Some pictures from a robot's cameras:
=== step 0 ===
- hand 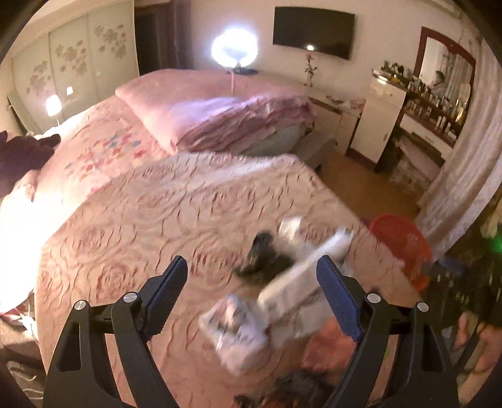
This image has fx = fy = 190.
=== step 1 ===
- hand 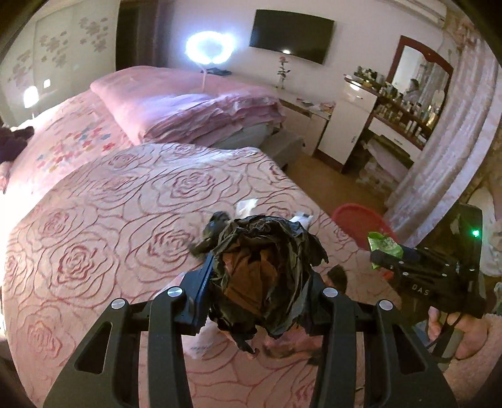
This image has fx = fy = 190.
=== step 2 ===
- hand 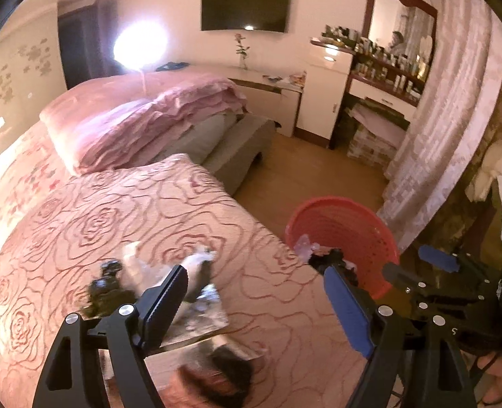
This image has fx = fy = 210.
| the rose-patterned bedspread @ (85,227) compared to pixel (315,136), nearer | The rose-patterned bedspread @ (85,227). |
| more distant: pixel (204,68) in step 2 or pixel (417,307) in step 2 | Pixel (204,68) in step 2. |
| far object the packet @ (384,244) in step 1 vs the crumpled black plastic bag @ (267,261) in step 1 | The packet. |
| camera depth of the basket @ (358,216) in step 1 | 17.4 inches. |
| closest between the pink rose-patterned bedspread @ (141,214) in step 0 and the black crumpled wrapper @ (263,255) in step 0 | The black crumpled wrapper. |
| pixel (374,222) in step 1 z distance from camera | 17.0 inches. |
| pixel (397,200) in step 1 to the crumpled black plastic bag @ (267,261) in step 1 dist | 54.7 inches. |
